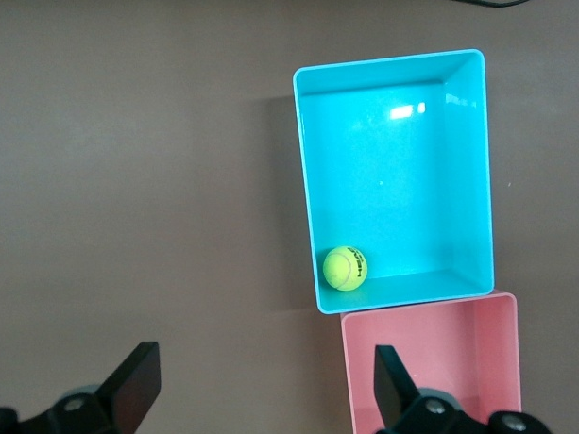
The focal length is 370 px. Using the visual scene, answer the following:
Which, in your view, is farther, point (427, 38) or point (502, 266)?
point (502, 266)

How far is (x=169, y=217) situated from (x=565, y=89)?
0.642m

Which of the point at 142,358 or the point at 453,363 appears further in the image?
the point at 453,363

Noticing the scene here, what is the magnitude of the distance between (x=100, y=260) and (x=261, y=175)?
0.289 meters

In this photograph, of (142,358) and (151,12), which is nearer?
(142,358)

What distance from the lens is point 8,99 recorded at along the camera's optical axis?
0.550 m

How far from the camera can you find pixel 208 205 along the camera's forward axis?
57.0 centimetres

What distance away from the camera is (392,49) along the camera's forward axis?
54.6 centimetres

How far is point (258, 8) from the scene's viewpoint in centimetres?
53.8

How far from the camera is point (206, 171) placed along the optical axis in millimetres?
564

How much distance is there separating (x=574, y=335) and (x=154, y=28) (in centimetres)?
82.9

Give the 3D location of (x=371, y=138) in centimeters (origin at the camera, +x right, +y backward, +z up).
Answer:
(12.6, -56.1, 12.1)

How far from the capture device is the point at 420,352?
599 millimetres

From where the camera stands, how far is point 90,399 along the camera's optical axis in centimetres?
10.9

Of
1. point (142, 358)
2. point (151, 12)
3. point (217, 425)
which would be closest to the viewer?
point (142, 358)

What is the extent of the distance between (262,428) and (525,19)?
77.4 cm

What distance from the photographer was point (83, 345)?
59.3 centimetres

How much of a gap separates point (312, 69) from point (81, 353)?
0.566 meters

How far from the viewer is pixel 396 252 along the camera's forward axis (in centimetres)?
58.1

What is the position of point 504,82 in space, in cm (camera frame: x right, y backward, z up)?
(32.9, -55.2, 20.6)

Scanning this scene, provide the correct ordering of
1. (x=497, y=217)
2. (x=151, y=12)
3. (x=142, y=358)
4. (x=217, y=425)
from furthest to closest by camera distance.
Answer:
(x=217, y=425) > (x=497, y=217) > (x=151, y=12) > (x=142, y=358)

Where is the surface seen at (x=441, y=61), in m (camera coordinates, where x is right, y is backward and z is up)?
(0.199, -0.475, 0.204)

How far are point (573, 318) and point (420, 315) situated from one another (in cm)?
25.7
